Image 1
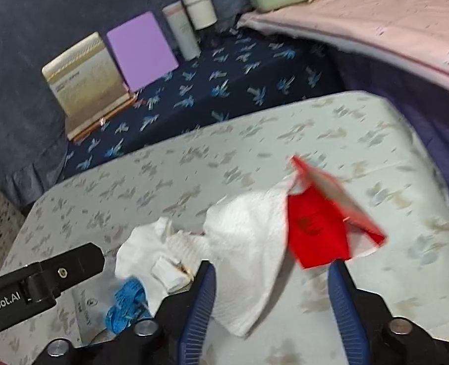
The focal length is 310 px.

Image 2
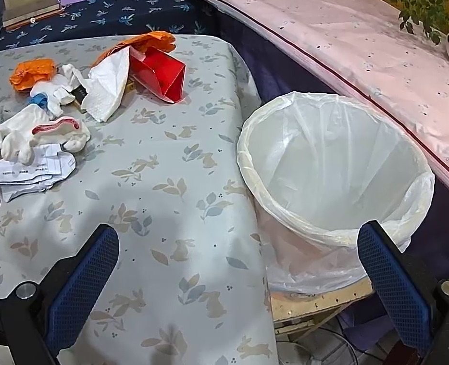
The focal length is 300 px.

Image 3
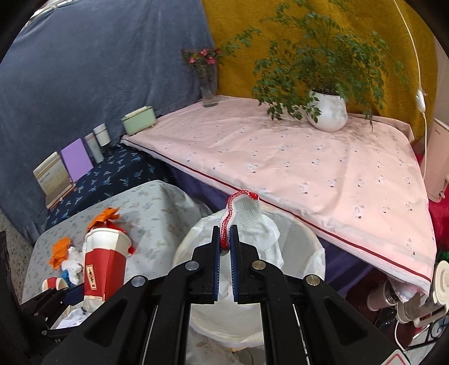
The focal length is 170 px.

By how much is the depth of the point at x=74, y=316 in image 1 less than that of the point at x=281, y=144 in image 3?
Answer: 194 millimetres
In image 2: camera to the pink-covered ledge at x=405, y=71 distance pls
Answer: 468 millimetres
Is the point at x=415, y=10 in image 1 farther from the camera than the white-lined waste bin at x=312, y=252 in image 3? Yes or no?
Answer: yes
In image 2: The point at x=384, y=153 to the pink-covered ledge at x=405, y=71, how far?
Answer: 211 millimetres
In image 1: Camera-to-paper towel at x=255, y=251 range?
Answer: 230 millimetres
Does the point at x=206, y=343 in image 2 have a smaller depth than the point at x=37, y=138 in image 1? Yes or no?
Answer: yes
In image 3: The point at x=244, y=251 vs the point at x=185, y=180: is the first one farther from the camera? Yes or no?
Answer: no
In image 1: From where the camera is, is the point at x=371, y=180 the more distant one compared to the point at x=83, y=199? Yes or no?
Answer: no
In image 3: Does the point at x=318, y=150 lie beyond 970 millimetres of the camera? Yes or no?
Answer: no
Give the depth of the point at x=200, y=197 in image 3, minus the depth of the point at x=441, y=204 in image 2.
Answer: 410 millimetres
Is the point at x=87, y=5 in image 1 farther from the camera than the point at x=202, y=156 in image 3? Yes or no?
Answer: yes
